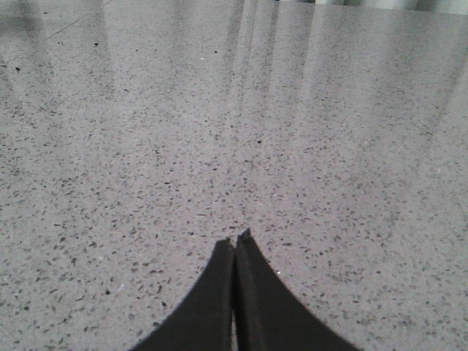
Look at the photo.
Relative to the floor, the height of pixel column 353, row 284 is 0.0 centimetres.
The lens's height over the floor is 13.5 centimetres.
